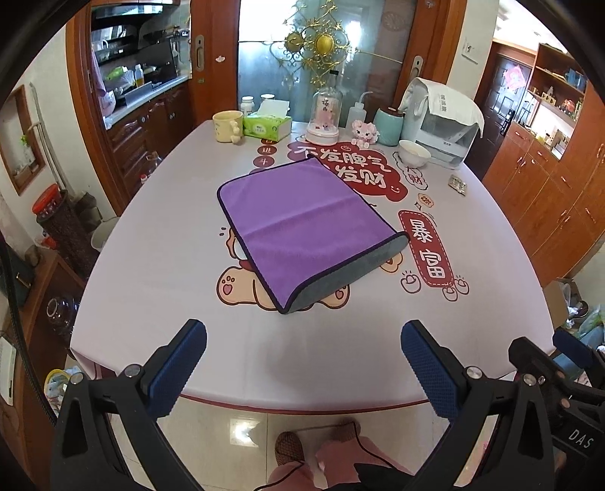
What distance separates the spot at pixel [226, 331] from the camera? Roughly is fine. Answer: ~12 inches
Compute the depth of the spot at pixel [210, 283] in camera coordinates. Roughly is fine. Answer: ~14 inches
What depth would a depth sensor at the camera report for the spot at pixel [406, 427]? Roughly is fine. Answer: ~31 inches
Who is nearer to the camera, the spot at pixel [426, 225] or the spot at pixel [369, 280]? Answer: the spot at pixel [369, 280]
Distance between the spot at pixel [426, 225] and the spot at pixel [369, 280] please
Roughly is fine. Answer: ~9 inches
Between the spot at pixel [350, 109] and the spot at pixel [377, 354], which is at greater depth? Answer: the spot at pixel [350, 109]
